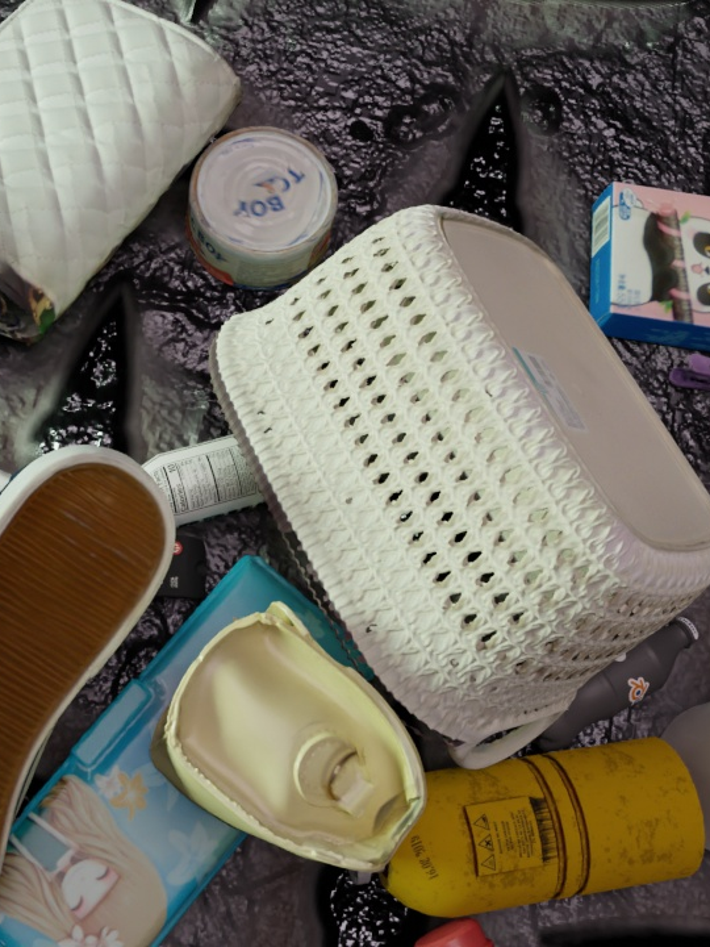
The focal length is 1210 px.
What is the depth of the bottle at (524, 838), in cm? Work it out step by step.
Edge pixels: (382, 872), (704, 820)
Actual size ≈ 16.0 cm
Size in pixels = √((704 − 382)² + (872 − 820)²) = 326 px
Depth = focal length × actual size ÷ size in pixels = 1210 × 16.0 ÷ 326 = 59.4 cm
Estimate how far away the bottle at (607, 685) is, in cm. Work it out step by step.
Edge pixels: (534, 748), (697, 630)
Actual size ≈ 10.7 cm
Size in pixels = √((697 − 534)² + (748 − 630)²) = 201 px
Depth = focal length × actual size ÷ size in pixels = 1210 × 10.7 ÷ 201 = 64.4 cm
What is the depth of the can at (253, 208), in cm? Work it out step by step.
Edge pixels: (263, 126), (263, 289)
Actual size ≈ 9.4 cm
Size in pixels = 289 − 126 = 163 px
Depth = focal length × actual size ÷ size in pixels = 1210 × 9.4 ÷ 163 = 69.8 cm
